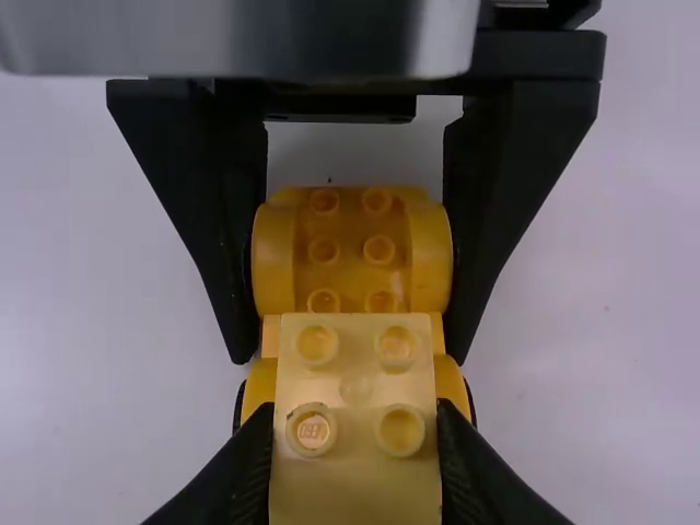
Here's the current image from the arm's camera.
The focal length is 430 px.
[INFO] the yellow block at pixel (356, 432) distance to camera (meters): 0.08
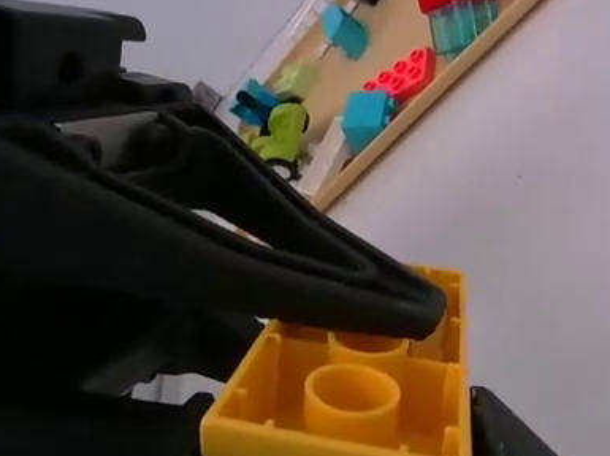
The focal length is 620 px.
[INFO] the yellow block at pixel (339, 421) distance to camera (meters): 0.08
